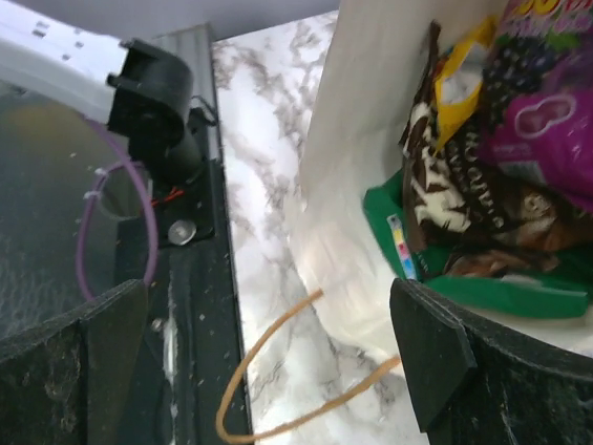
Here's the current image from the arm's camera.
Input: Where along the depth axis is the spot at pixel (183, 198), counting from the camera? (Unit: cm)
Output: The camera is 46.4 cm from the spot at pixel (183, 198).
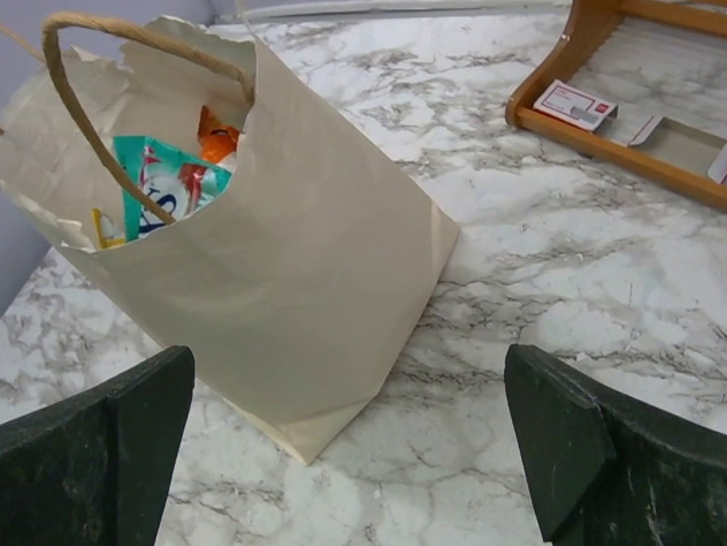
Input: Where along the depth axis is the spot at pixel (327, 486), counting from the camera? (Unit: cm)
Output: The camera is 43.3 cm from the spot at pixel (327, 486).
